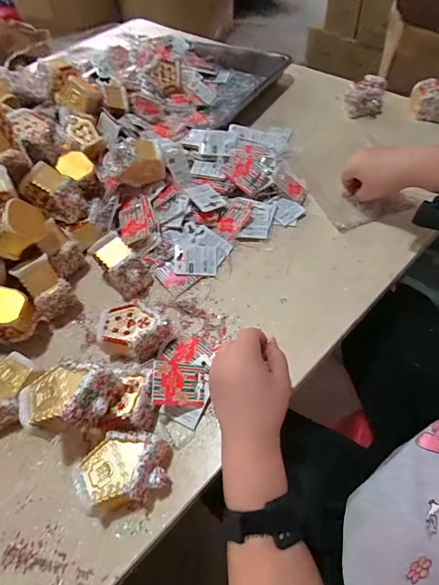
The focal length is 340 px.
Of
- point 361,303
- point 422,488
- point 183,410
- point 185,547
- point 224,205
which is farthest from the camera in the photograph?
point 185,547

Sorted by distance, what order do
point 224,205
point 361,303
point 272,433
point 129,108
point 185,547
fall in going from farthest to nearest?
point 185,547
point 129,108
point 224,205
point 361,303
point 272,433

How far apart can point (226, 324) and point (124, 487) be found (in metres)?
0.210

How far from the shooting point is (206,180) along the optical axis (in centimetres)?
54.9

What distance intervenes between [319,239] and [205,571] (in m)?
0.856

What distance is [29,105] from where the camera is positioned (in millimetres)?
627

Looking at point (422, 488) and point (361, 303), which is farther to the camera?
point (361, 303)

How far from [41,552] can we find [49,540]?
0.41 inches

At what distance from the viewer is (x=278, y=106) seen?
0.676m

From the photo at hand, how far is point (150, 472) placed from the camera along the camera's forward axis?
1.051 feet

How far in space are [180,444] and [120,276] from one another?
0.724 feet

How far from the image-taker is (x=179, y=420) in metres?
0.370

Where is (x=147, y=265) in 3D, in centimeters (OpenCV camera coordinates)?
(-10.3, -3.9, 49.5)

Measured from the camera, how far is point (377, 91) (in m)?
0.633

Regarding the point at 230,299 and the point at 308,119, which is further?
the point at 308,119

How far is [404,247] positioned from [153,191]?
0.379m

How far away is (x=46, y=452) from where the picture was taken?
1.210ft

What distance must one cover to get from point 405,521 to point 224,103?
779mm

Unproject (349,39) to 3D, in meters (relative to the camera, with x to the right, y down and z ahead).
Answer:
(0.681, -1.322, 1.776)

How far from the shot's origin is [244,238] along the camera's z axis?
20.01 inches

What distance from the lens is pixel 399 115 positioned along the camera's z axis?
0.633m

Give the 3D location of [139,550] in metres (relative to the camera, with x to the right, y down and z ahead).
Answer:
(-0.072, 0.235, 0.311)

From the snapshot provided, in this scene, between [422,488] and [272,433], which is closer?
[422,488]
